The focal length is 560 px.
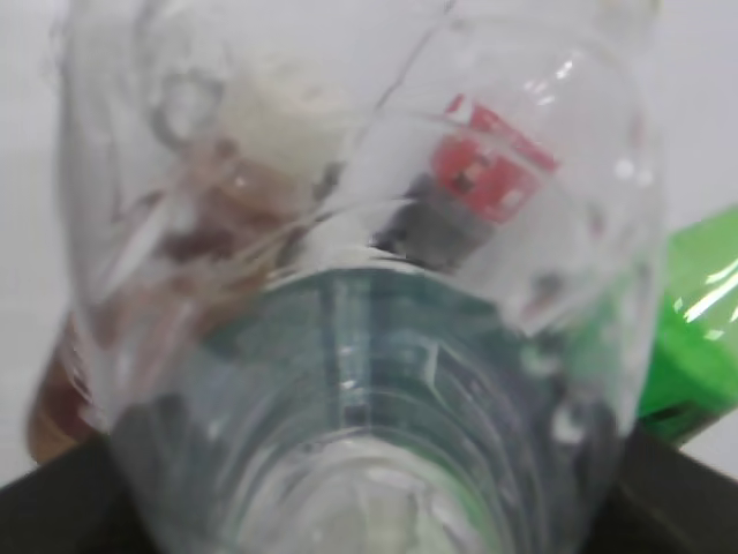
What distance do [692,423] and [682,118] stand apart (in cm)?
23.0

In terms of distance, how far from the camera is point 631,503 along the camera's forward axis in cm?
6.2

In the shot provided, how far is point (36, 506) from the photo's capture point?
64 millimetres

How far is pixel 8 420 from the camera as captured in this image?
0.649 feet

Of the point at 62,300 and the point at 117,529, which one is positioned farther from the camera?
the point at 62,300

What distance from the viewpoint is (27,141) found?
11.55 inches

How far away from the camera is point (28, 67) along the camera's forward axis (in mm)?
317

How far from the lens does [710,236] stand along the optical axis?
0.201 metres

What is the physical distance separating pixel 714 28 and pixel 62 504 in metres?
0.430

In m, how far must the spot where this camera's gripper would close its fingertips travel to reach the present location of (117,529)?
0.067

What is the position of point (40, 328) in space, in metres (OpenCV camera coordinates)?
(-0.133, 0.029, 0.230)

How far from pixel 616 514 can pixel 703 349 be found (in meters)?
0.146

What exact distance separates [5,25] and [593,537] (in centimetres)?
38.6

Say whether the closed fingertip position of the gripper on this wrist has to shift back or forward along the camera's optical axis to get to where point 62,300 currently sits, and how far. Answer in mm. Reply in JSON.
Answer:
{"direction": "forward", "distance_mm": 123}

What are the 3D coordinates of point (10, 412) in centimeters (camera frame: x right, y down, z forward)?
(-12.7, 5.5, 20.0)

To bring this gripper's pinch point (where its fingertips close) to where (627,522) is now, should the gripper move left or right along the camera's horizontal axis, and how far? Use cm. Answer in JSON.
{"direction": "right", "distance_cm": 2.7}

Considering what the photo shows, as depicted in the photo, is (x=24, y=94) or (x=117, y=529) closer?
(x=117, y=529)

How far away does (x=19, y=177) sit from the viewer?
27.7cm

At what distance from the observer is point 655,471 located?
0.070 metres

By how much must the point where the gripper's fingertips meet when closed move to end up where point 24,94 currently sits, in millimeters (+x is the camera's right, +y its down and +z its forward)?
(-186, -113, 187)

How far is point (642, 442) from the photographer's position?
0.077 meters

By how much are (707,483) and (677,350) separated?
0.129m

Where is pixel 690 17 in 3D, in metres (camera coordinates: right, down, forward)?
(0.203, -0.152, 0.364)
